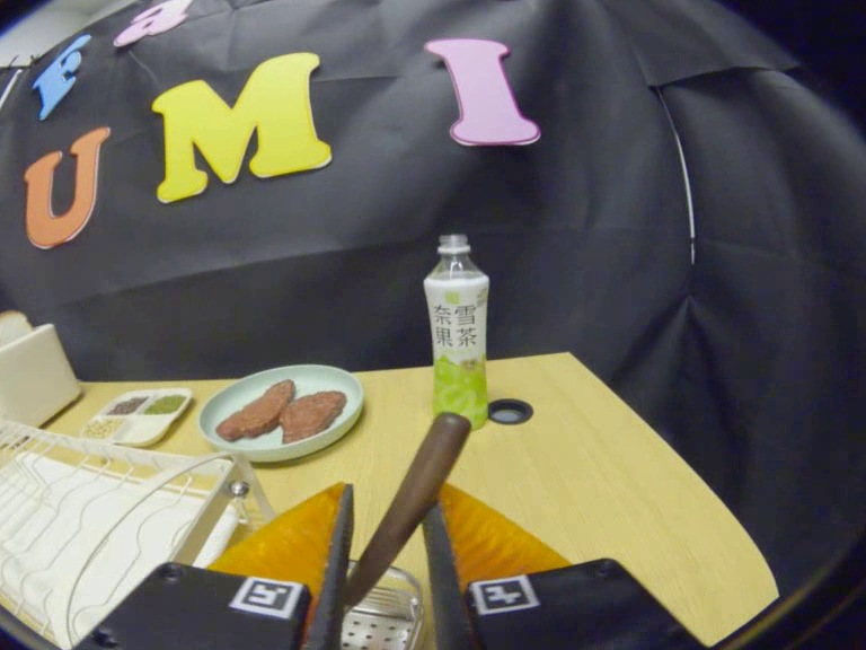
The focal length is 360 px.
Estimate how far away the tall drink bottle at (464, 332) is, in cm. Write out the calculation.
Real size ≈ 4.9 cm
Edges: (431, 332), (486, 332)
Size in pixels = 486 − 431 = 55 px
Depth = focal length × real size ÷ size in pixels = 360 × 4.9 ÷ 55 = 32.1 cm
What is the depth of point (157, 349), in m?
0.628
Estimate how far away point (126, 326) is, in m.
0.609
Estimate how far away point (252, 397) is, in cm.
46.8
